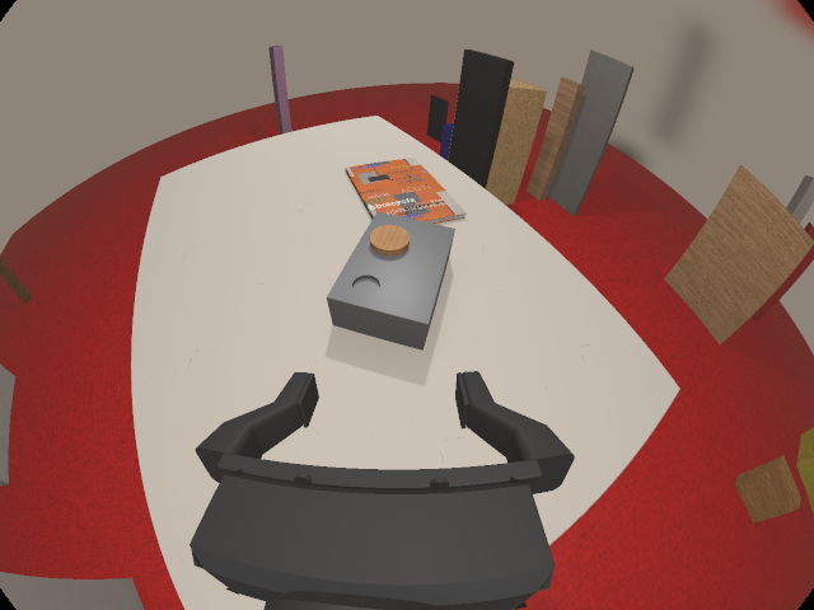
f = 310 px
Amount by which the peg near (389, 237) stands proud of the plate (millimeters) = 10
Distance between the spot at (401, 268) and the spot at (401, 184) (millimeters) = 261
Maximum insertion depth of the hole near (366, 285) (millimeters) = 5
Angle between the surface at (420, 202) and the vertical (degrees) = 90
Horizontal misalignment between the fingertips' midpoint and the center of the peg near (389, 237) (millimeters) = 236
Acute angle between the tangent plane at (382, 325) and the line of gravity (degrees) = 0
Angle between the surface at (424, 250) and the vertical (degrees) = 90
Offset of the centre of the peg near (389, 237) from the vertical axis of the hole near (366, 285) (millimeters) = 73
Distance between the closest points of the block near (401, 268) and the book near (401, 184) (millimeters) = 13
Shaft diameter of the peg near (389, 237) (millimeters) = 48
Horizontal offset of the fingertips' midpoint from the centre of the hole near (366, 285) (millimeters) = 169
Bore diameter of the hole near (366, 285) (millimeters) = 30
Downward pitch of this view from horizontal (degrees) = 52
